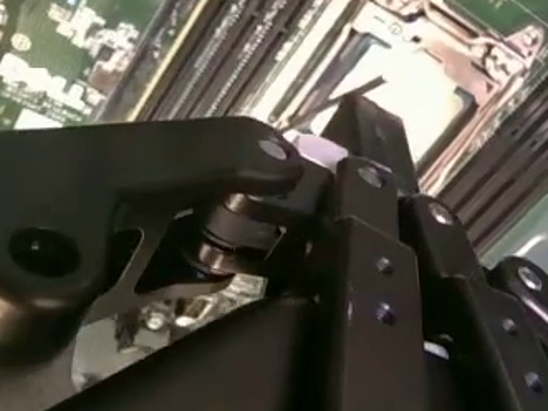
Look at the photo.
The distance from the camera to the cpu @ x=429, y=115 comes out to 22 centimeters.
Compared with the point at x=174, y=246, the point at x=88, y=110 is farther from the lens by 11 centimeters.
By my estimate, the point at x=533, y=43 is 21 centimeters from the camera.
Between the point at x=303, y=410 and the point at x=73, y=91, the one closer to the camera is the point at x=303, y=410.
